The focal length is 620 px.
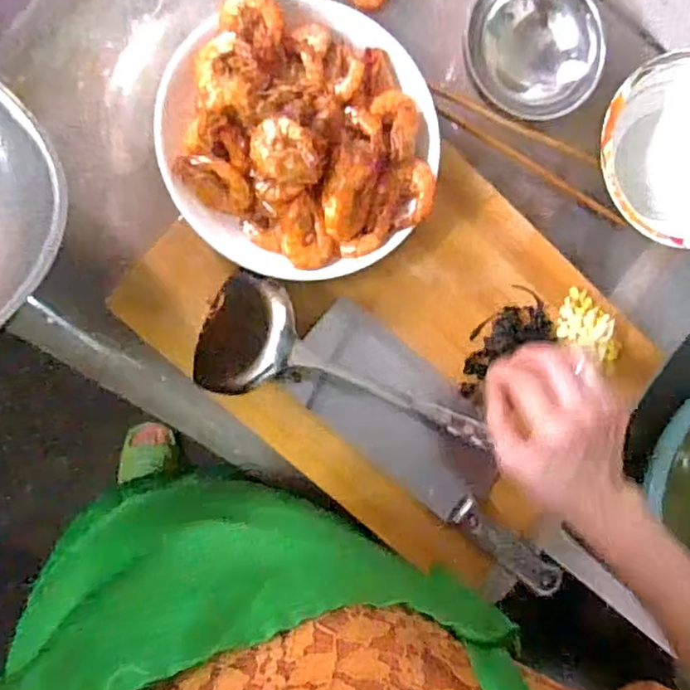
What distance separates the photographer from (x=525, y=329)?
509 mm

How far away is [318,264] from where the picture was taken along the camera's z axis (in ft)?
1.578

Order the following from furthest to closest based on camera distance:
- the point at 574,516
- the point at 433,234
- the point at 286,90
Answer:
the point at 433,234, the point at 286,90, the point at 574,516

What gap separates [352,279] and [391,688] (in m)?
0.346

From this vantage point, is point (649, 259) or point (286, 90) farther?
point (649, 259)

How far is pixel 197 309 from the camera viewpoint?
1.650 feet

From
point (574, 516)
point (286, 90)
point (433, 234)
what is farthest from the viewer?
point (433, 234)

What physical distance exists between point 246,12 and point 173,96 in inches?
3.10

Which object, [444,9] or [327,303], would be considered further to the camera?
[444,9]

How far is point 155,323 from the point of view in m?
0.505

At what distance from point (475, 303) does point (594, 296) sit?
0.104 metres

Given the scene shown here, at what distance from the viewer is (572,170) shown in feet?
1.922

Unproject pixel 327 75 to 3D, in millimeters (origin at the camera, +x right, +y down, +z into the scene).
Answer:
(-10, -196, 481)

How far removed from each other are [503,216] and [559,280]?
7.2cm

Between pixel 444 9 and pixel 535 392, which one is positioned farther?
pixel 444 9

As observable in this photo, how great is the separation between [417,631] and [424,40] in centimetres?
50.3

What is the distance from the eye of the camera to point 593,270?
55.7cm

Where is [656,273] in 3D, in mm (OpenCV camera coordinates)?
(284, -65, 549)

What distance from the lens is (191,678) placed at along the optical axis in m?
0.226

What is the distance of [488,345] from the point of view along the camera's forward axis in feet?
1.674

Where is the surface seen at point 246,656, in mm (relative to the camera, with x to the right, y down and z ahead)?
(-37, 119, 230)

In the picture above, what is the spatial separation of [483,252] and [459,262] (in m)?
0.023

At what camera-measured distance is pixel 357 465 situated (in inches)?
19.83
